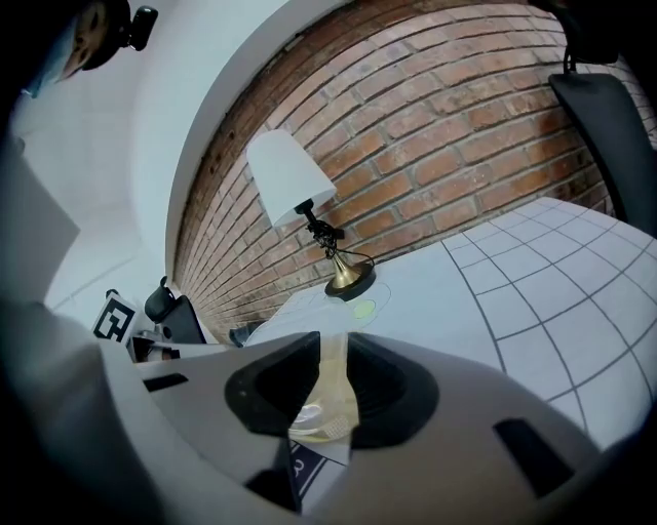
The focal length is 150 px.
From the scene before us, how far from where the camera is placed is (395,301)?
0.238 meters

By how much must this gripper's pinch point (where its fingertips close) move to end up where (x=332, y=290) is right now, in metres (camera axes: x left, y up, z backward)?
(-0.006, -0.021, -0.250)

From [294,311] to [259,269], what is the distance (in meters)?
0.321

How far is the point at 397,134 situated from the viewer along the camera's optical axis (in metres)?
0.274

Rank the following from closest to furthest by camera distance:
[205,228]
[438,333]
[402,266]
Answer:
[438,333] → [402,266] → [205,228]

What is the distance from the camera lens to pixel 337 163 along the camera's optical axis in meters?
0.351

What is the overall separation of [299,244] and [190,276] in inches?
55.13

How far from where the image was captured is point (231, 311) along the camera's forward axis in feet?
3.299

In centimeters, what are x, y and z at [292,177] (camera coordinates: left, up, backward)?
(7.2, 14.5, -25.4)

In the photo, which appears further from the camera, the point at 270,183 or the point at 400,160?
the point at 400,160

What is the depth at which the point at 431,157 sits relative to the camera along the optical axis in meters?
0.269

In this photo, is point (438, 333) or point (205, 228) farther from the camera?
point (205, 228)

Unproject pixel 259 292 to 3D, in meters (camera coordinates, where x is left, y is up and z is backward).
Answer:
(0.366, -0.168, -0.723)

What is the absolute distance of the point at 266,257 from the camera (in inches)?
23.29

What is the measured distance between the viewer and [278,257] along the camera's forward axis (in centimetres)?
56.5

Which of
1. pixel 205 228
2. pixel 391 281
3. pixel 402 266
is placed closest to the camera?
pixel 391 281

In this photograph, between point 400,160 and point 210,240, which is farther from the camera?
point 210,240

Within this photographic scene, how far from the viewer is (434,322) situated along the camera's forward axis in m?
0.164

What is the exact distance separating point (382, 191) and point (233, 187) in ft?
1.760

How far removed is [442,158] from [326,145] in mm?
274

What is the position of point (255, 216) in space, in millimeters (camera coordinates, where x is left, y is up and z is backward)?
(284, 155, -525)

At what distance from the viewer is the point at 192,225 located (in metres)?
0.751

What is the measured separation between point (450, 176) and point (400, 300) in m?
0.292

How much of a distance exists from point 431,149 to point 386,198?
15.3 centimetres

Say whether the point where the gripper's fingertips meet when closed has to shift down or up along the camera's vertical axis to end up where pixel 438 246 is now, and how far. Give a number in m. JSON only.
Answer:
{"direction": "up", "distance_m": 0.080}

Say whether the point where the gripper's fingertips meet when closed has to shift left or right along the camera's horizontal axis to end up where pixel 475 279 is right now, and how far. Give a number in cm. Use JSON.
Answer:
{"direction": "right", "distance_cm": 20.6}

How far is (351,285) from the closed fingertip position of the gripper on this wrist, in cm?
22.5
